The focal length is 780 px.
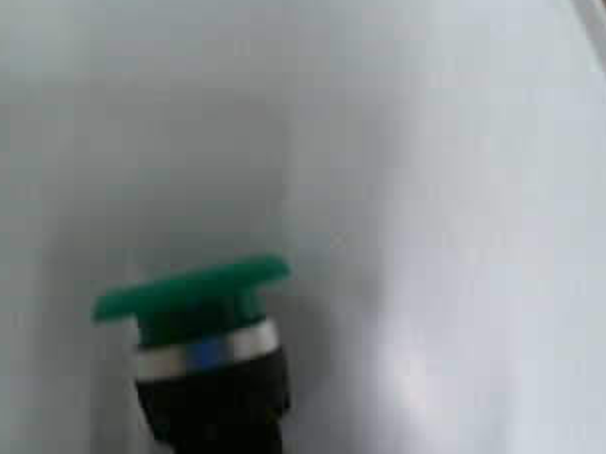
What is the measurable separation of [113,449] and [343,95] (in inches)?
3.77

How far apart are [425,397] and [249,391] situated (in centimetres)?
4.9

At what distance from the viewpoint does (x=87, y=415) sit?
0.171 metres

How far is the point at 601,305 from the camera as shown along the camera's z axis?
0.576 feet

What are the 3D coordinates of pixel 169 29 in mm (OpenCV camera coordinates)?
(-31, -45, 180)

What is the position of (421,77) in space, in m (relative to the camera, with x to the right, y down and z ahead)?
(0.027, -0.034, 0.181)

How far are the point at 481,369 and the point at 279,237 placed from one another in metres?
0.055

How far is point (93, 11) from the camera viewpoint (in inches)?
7.10

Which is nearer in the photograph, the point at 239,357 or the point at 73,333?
the point at 239,357

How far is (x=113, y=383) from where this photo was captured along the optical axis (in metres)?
0.173

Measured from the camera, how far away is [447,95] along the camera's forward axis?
0.592 ft

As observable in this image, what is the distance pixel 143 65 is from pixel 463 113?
0.243 ft

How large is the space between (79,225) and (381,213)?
0.225 feet

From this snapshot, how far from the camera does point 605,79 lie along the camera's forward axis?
0.611 ft

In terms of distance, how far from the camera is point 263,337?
0.145 m

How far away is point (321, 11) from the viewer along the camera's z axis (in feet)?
0.596

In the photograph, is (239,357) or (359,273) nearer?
(239,357)

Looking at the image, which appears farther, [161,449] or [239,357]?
[161,449]

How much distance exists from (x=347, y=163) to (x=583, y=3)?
0.069 m

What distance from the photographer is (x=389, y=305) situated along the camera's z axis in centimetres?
17.5

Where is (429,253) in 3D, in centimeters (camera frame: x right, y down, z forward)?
(2.9, 0.6, 17.6)
